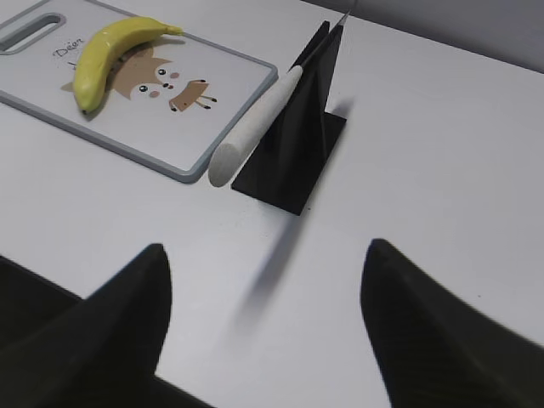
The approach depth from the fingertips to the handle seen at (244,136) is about 6.6 in.
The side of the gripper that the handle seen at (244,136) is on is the left.
